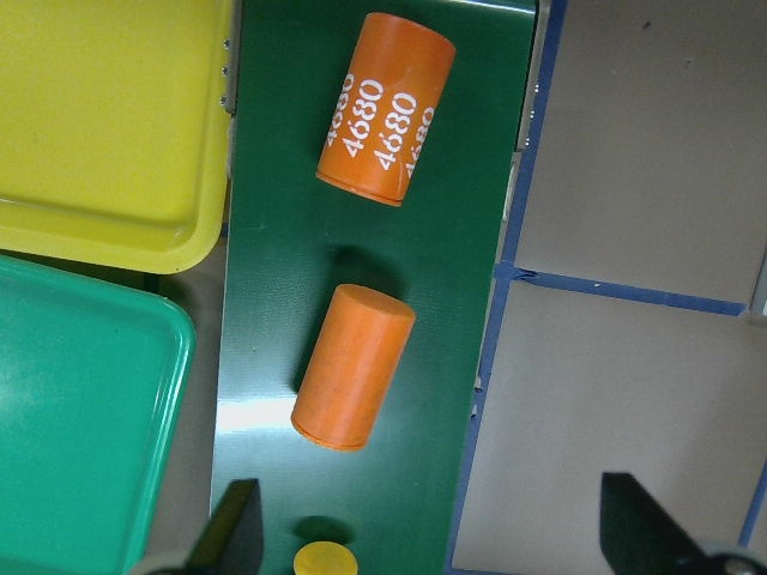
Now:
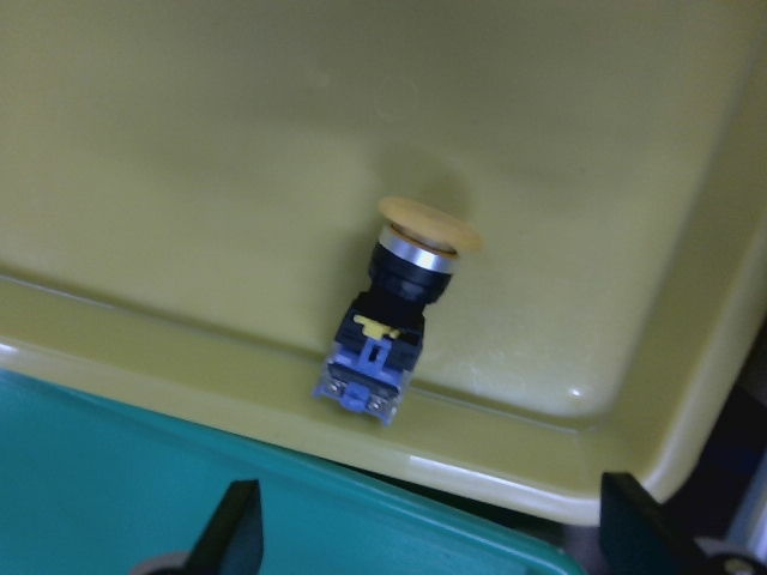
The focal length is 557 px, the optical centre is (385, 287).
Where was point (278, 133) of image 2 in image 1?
out of view
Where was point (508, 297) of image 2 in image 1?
[116, 143]
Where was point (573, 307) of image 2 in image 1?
[156, 146]
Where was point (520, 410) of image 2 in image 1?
[138, 217]
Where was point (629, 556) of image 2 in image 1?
on the gripper
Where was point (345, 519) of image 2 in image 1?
[41, 310]
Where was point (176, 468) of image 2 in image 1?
out of view
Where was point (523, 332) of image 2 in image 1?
[129, 165]
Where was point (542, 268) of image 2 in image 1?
[132, 123]
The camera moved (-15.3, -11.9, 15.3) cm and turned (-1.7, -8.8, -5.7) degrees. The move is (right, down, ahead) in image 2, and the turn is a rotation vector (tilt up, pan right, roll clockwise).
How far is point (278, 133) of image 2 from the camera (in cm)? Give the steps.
Same point in image 1: out of view, so can't triangulate
Estimated depth ≈ 21.0 cm
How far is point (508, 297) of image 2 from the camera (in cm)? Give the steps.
Same point in image 1: (116, 143)
Lens distortion: small
With the camera's turn undone = (116, 143) rotated by (1.7, 8.8, 5.7) degrees = (228, 113)
Parallax in x = 228 - 508 = -280 px
Pixels from centre = 228 - 385 = -157 px
Depth = (focal length · move right - pixels from centre · move ahead) / parallax = (557 · (-15.3) - (-157) · 15.3) / (-280) = (-8522.1 - (-2402.1)) / (-280) = -6120 / (-280) = 21.9 cm
